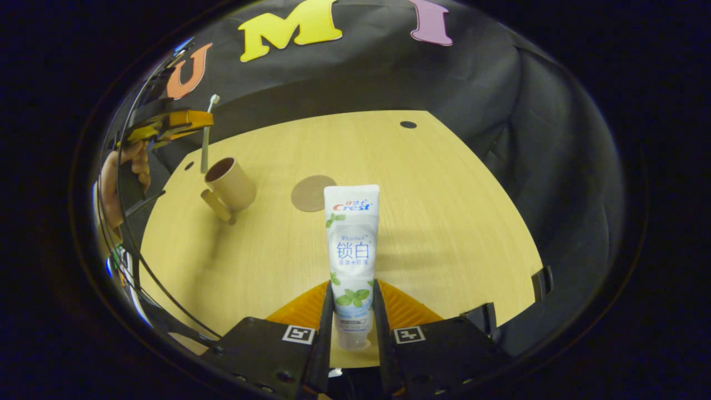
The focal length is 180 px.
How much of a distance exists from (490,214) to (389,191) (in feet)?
0.730

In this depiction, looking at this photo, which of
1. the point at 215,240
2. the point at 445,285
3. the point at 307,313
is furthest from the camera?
the point at 215,240

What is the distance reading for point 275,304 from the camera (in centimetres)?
21.1

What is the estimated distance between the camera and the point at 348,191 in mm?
111

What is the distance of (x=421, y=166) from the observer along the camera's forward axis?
383 mm

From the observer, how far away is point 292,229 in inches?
11.70

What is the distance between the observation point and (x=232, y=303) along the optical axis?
20.6 centimetres

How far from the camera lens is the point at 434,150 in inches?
16.56

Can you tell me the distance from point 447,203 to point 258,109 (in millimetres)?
687

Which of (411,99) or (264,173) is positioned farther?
(411,99)

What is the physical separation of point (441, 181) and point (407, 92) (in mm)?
429

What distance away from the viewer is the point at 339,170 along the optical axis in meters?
0.388

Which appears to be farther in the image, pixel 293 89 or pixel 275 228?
pixel 293 89

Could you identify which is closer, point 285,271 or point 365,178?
point 285,271

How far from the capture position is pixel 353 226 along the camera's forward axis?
111 mm

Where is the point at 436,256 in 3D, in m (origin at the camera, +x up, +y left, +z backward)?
(-0.091, -0.126, -0.252)

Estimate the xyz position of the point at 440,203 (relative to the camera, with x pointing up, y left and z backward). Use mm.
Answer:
(4, -160, -316)

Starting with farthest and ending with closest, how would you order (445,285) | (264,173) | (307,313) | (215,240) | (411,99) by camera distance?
(411,99)
(264,173)
(215,240)
(445,285)
(307,313)

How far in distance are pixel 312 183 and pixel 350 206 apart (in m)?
0.278

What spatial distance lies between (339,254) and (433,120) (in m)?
0.634

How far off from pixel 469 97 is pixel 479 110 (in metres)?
0.089

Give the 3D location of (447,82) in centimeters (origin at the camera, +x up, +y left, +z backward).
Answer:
(51.3, -33.8, -44.0)

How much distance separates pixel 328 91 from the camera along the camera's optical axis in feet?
1.611
